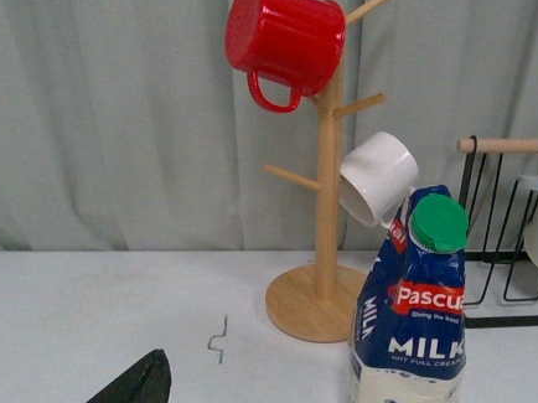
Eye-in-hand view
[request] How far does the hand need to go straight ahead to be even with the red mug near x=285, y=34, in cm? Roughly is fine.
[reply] 30
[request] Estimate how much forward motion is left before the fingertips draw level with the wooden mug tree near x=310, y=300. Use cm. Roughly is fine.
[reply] 35
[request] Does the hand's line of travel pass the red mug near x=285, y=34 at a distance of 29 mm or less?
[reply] no
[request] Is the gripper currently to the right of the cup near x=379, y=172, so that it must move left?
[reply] no
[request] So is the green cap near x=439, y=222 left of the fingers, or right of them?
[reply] right
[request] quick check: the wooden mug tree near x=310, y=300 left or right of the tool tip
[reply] left
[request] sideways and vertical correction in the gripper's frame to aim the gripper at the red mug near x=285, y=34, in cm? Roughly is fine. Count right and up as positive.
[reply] -3, 3
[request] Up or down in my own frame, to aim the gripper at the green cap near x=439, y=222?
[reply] down
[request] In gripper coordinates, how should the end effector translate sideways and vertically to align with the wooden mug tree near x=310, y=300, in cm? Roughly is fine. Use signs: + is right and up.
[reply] -2, -24
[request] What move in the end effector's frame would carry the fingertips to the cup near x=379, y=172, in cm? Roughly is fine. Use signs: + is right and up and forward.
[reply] 5, -10, 36
